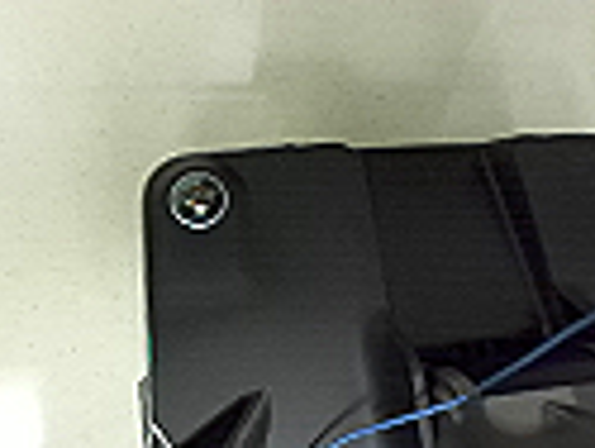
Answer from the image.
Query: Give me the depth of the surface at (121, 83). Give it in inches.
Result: 28.7 inches.
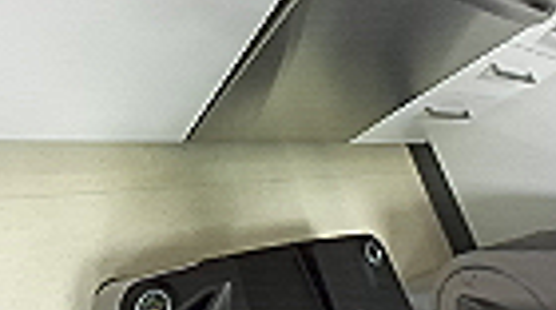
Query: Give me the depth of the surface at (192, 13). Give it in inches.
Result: 22.2 inches.
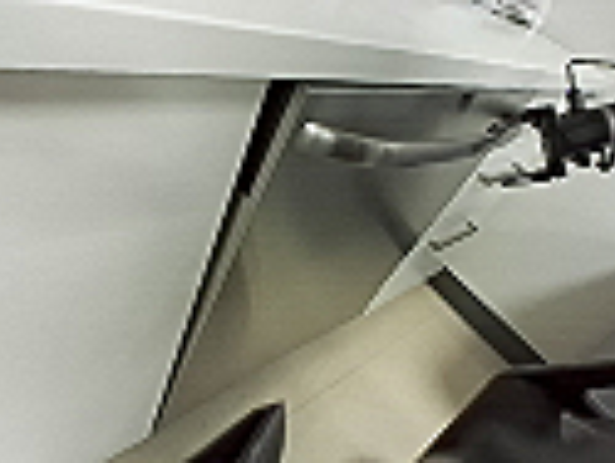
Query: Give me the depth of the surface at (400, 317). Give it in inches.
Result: 57.7 inches.
